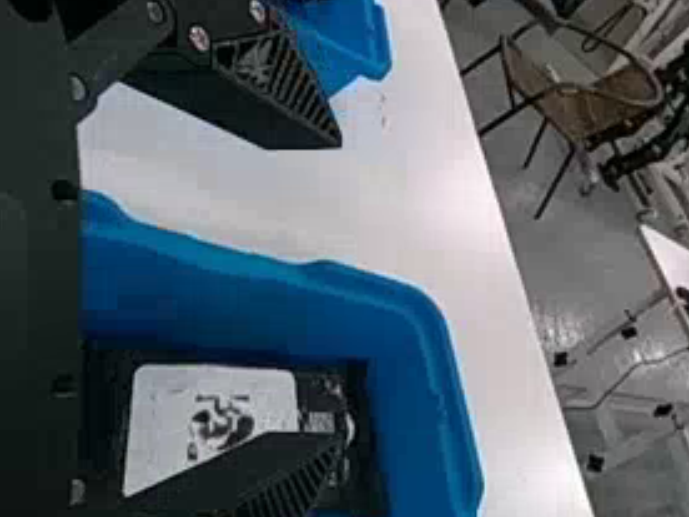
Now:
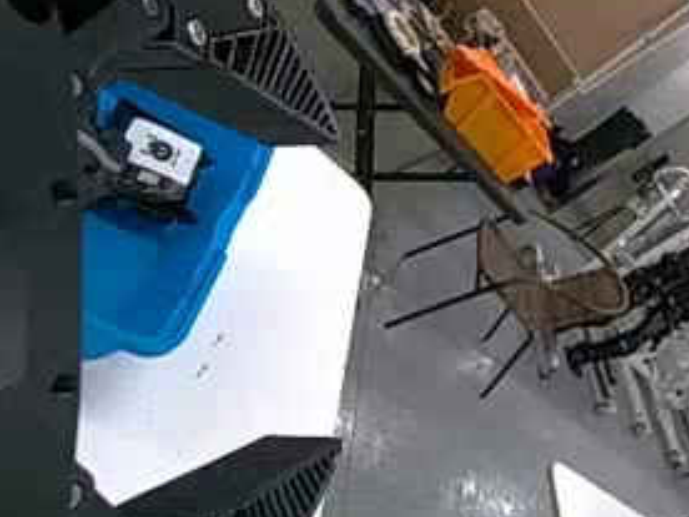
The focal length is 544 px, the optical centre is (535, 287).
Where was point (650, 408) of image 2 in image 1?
[688, 211]
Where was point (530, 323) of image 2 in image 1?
[570, 134]
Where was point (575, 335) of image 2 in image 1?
[605, 152]
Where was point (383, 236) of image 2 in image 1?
hidden
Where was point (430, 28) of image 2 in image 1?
out of view
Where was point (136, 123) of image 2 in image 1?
out of view
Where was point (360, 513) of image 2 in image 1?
hidden
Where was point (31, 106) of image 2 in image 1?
on the gripper
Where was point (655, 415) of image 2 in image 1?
out of view
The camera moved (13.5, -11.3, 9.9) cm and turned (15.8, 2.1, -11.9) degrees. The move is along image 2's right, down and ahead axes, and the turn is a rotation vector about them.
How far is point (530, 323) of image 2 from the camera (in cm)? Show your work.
Match in image 1: (570, 134)
Lens distortion: small
Without the rotation = (570, 134) rotated by (-15.8, -2.1, 11.9) degrees = (564, 295)
Disparity in x = 564 - 530 = 34 px
Pixels from centre = 564 - 535 = 29 px
Depth = (focal length × move right - pixels from centre × move ahead) / disparity = (544 × 13.5 - 29 × 9.9) / 34 = (7344 - 287.1) / 34 = 7056.9 / 34 = 207.6 cm
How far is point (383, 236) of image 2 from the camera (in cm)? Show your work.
Match in image 1: hidden, so can't triangulate
Estimated depth ≈ 238.1 cm
